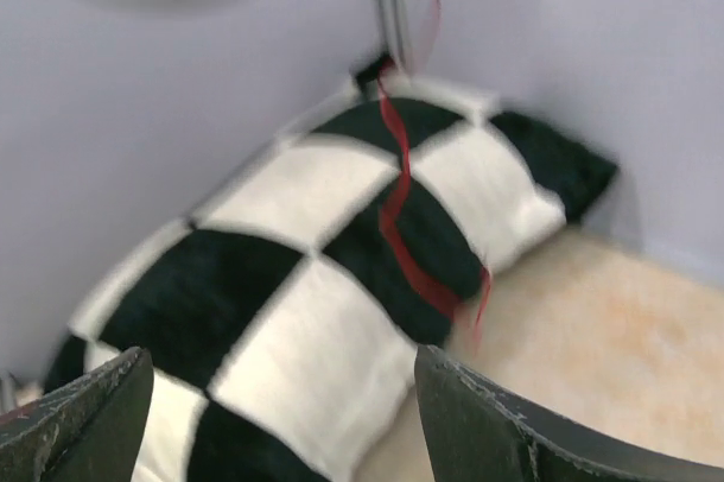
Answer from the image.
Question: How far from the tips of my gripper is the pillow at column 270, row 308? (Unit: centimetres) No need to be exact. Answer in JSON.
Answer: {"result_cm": 26}

